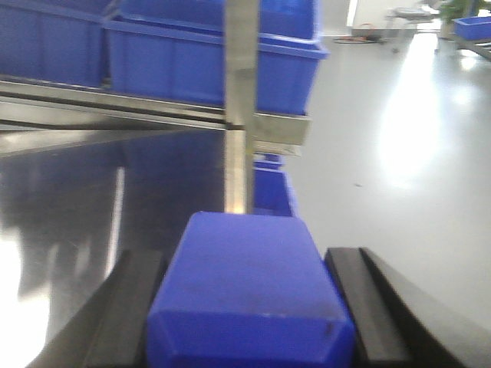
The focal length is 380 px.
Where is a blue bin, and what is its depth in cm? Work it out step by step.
Location: (248, 298)
Edges: (159, 290), (336, 290)
Size in pixels = 336 - 159 = 177 px
Physical size ≈ 3.8 cm
Depth = focal length × physical size / size in pixels = 380 × 3.8 / 177 = 8.2 cm
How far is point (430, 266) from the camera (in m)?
1.62
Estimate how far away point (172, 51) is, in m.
0.79
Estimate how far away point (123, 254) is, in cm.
10.7
